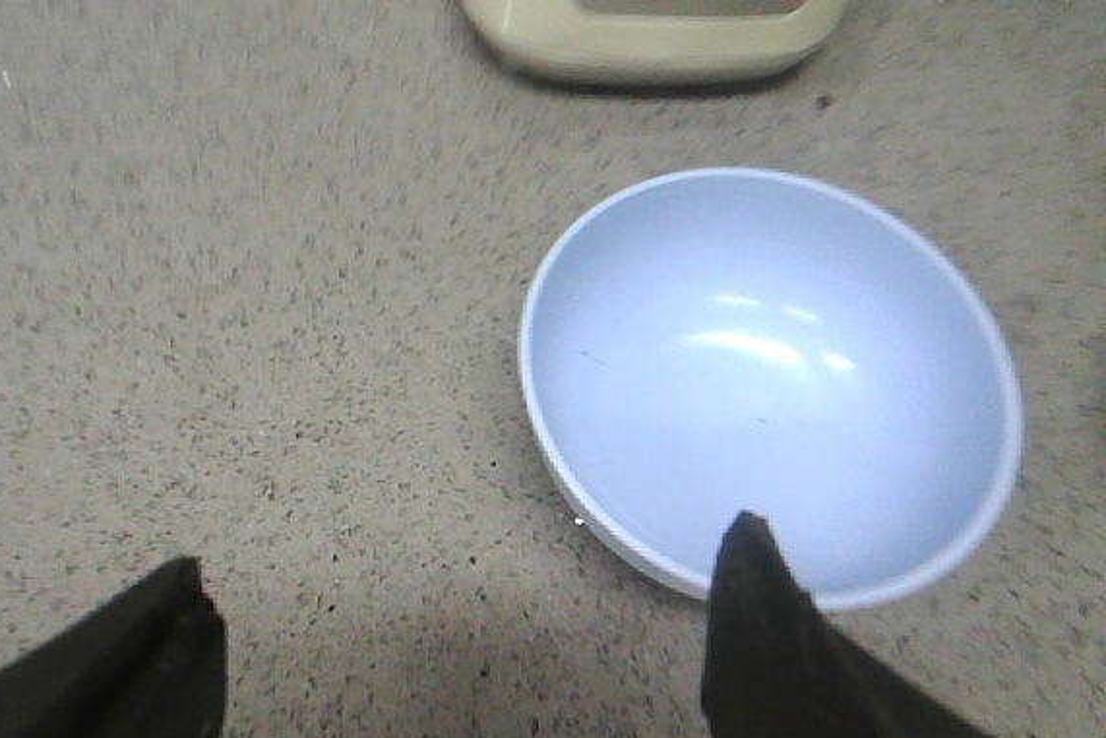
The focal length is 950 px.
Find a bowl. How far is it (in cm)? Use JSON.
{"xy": [746, 339], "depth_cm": 31.0}
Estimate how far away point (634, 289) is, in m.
0.298
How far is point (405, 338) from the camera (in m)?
0.318
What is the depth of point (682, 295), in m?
0.305
